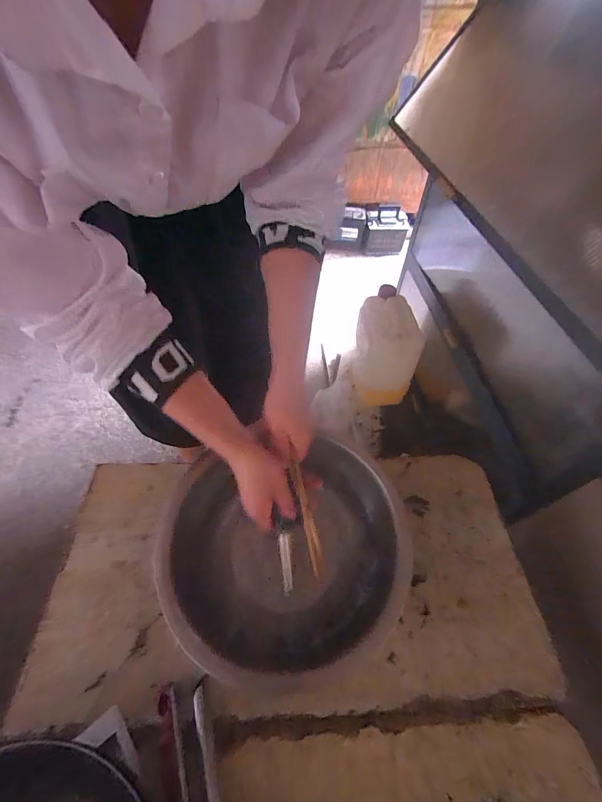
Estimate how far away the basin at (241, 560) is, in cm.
45.3
